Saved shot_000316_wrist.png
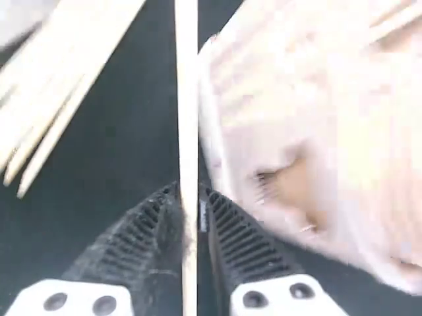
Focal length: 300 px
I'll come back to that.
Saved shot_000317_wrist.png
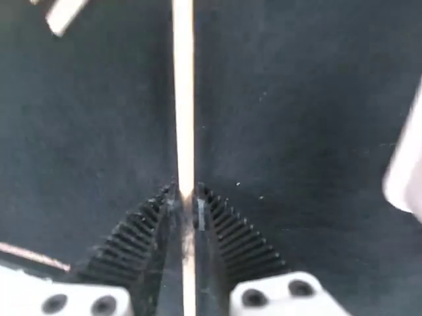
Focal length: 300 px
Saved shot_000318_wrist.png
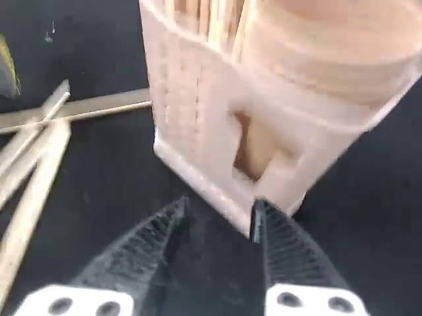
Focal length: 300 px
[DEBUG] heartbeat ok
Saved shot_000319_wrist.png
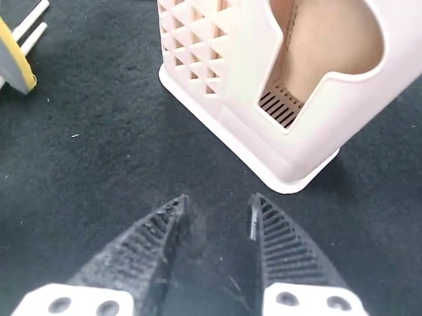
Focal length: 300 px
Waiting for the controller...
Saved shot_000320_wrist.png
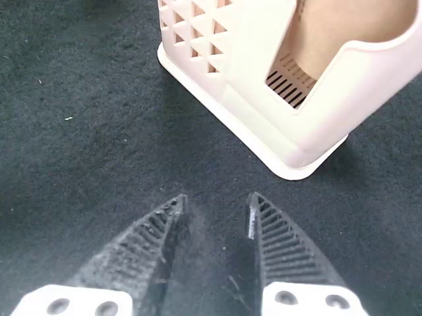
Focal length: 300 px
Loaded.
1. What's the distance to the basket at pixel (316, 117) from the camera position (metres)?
0.141 m
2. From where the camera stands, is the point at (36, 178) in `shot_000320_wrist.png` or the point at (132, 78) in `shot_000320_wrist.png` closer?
The point at (36, 178) in `shot_000320_wrist.png`
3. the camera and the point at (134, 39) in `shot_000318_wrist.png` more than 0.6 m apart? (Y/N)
N
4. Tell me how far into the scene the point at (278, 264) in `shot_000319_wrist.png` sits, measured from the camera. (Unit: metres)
0.092 m
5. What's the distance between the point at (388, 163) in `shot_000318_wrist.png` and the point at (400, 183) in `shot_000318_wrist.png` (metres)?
0.021 m
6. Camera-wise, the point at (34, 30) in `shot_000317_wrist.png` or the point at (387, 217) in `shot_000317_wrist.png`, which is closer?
The point at (34, 30) in `shot_000317_wrist.png`
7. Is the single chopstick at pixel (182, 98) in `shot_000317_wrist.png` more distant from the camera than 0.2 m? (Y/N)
N
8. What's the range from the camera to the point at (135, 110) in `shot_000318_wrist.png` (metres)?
0.296 m
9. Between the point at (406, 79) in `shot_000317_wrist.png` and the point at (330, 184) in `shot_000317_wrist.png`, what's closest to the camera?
The point at (406, 79) in `shot_000317_wrist.png`
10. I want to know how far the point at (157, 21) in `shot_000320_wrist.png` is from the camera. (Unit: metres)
0.234 m
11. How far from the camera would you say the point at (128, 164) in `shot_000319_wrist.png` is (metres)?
0.198 m
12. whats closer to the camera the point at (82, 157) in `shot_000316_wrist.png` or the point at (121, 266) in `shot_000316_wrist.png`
The point at (121, 266) in `shot_000316_wrist.png`
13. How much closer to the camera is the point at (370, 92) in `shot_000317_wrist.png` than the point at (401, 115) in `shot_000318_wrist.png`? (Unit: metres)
0.191 m
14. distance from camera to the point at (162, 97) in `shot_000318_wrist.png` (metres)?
0.222 m
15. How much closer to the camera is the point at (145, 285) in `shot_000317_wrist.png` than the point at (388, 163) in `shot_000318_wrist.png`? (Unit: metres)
0.201 m
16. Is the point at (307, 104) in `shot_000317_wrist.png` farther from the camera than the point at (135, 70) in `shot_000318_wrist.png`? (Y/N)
N
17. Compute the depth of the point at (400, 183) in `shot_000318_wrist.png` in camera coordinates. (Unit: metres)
0.279 m
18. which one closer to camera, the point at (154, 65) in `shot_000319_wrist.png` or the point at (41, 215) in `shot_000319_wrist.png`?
The point at (41, 215) in `shot_000319_wrist.png`
